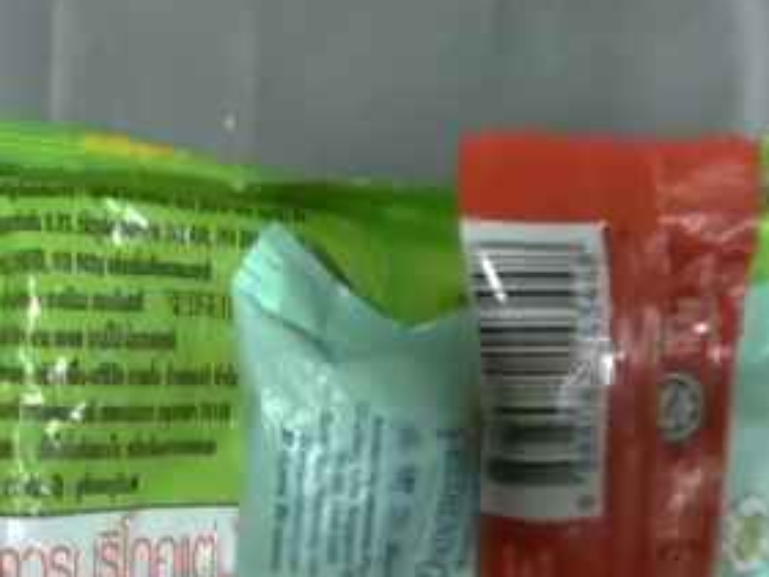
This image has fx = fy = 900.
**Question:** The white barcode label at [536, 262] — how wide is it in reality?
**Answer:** 1.5 centimeters

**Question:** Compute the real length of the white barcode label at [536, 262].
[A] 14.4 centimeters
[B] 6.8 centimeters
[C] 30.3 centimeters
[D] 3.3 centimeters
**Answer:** D

